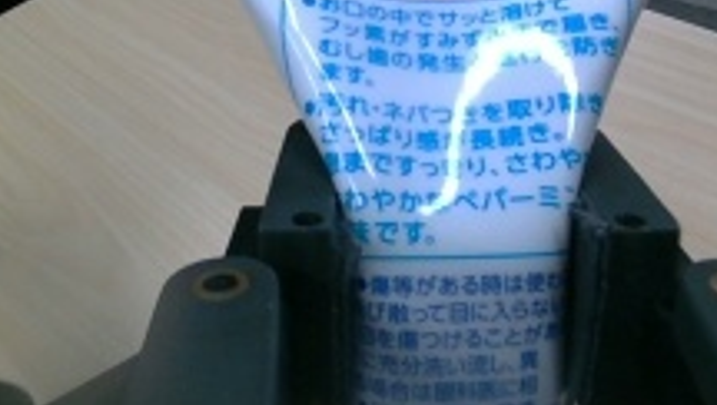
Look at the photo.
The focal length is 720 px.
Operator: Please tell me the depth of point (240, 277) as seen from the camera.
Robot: Roughly 7.3 cm.
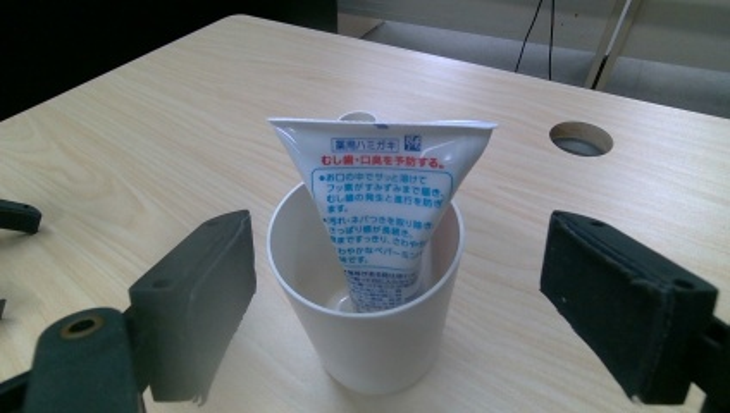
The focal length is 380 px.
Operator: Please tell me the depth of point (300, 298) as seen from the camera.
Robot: Roughly 12.5 cm.
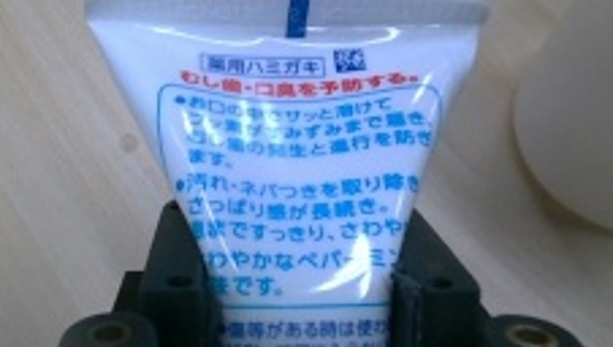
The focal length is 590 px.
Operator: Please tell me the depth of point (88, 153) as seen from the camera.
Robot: Roughly 18.9 cm.
